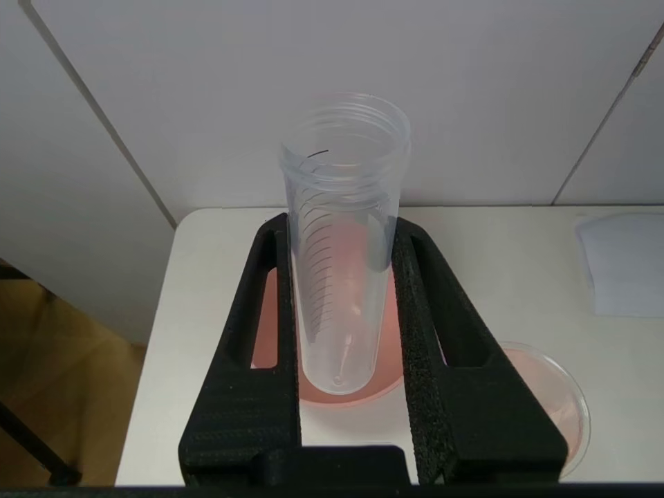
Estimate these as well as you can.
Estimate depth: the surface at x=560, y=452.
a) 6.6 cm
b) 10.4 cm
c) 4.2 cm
a
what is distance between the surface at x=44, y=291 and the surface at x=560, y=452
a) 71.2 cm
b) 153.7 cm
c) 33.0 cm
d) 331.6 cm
b
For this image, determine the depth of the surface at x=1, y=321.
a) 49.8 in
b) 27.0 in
a
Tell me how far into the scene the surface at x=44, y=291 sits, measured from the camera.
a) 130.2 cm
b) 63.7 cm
a
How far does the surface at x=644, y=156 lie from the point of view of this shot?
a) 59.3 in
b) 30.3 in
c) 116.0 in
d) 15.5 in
d
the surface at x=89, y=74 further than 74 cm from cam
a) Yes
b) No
b
